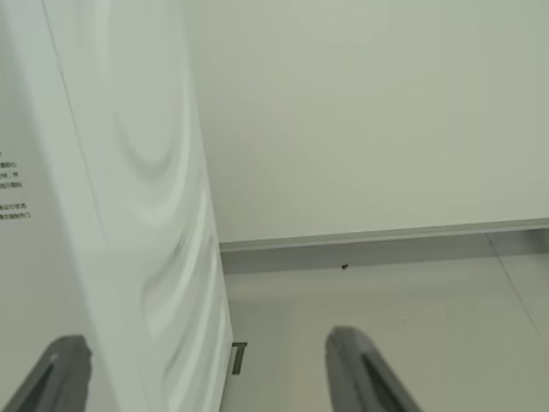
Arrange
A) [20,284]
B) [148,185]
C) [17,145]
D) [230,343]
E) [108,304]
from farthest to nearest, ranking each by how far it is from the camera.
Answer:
[230,343] > [148,185] > [108,304] > [20,284] > [17,145]

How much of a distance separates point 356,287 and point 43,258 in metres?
0.755

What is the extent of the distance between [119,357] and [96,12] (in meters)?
0.256

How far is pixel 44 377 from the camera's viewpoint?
91mm

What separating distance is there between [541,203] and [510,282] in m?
0.142

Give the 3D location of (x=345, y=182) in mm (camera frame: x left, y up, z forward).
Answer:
(-121, 37, 1038)

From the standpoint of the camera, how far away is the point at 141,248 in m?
0.502

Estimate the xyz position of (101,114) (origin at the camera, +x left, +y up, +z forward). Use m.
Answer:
(0.125, 0.067, 0.435)

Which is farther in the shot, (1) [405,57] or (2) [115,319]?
(1) [405,57]

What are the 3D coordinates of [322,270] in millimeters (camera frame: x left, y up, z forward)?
(-92, -122, 1129)

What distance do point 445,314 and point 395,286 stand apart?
0.110 metres

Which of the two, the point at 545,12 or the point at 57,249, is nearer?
the point at 57,249

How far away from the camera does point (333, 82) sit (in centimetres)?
97.2

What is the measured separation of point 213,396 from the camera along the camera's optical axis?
74.0 centimetres

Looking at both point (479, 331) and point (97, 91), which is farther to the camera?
point (479, 331)

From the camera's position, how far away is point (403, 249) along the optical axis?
117.4 centimetres

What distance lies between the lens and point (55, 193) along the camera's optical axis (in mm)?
361

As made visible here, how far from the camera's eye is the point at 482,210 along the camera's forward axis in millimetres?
1059

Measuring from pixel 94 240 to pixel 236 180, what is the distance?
2.069ft

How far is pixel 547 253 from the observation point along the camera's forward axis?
1.110 meters

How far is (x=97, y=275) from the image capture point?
0.411 m

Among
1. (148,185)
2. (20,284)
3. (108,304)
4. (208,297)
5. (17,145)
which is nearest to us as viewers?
(17,145)

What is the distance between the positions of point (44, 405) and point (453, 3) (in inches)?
37.56
